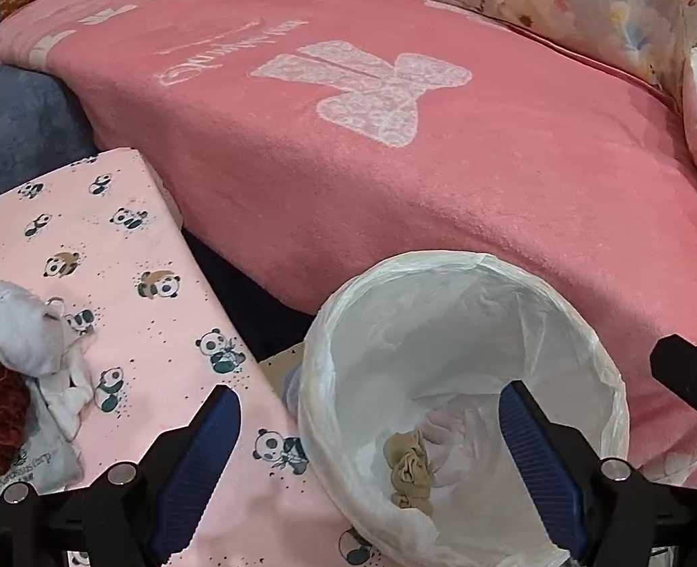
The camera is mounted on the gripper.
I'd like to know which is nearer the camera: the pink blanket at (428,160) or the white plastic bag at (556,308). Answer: the white plastic bag
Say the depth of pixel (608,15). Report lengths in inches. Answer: 23.1 inches
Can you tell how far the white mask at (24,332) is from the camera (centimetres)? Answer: 18.6 centimetres
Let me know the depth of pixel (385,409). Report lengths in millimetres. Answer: 463 millimetres
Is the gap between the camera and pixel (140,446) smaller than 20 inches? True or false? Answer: true
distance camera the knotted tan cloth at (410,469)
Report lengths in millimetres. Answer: 413 millimetres
